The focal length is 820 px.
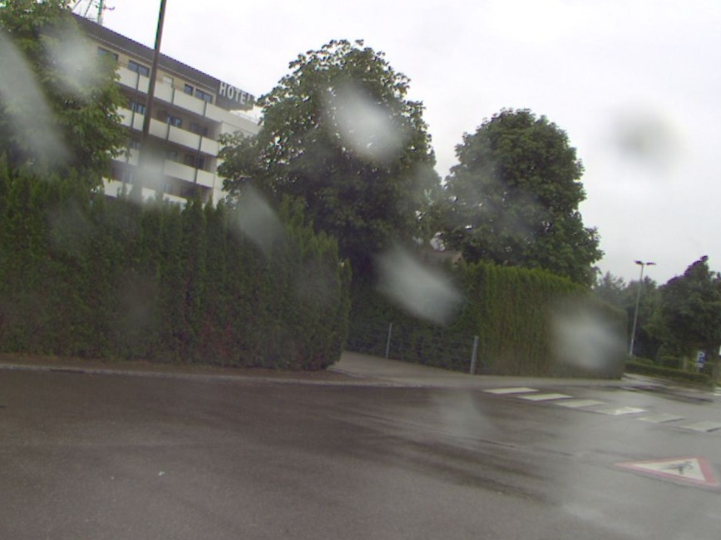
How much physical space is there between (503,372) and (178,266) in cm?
1185

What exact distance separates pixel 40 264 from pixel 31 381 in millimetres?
1836

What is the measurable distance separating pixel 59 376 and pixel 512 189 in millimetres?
27385

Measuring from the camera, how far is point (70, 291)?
1324 cm

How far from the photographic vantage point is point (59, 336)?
519 inches

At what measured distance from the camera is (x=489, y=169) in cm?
3885

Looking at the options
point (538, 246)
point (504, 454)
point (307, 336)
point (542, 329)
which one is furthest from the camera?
point (538, 246)

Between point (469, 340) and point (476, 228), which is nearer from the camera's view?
point (469, 340)

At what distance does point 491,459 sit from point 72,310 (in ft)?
24.6

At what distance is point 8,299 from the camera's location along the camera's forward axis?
12.6 metres

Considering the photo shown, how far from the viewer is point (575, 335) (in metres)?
28.9

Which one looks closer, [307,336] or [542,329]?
[307,336]

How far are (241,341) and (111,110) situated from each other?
5.12 meters

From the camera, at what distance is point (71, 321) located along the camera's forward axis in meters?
13.3

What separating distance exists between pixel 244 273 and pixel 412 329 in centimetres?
824

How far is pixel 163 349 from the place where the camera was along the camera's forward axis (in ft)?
47.5

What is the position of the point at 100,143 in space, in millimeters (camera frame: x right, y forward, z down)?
(-5158, 15967, -2413)

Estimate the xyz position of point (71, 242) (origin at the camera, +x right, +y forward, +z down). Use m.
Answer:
(-4.79, 13.22, -0.45)

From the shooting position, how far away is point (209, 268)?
49.6 feet

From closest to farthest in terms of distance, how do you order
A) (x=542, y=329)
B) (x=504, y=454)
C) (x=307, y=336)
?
(x=504, y=454)
(x=307, y=336)
(x=542, y=329)

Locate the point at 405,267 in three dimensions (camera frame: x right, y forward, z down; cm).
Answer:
(123, 2344, -5)

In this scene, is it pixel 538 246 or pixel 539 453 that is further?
pixel 538 246

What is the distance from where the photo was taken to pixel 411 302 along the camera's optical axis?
22986 mm
